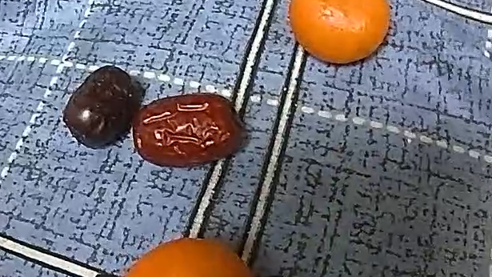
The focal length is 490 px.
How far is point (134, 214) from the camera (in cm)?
14.5
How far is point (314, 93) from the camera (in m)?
0.16
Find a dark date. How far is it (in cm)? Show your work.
Position in the image: (102, 106)
Opposite edges: (83, 145), (121, 70)
Apparent size = √((121 − 83)² + (145 − 70)²) = 84 px
Real size ≈ 2.7 cm
Depth = focal length × real size / apparent size = 490 × 2.7 / 84 = 15.8 cm
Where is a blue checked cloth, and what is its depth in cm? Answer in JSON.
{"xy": [473, 186], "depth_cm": 12.9}
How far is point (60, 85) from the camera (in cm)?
17.4
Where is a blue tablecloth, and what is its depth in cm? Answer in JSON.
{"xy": [473, 250], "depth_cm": 12.1}
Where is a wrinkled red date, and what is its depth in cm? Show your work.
Position in the image: (189, 130)
Opposite edges: (133, 139), (242, 122)
Apparent size = √((242 − 133)² + (139 − 122)²) = 110 px
Real size ≈ 3.2 cm
Depth = focal length × real size / apparent size = 490 × 3.2 / 110 = 14.3 cm
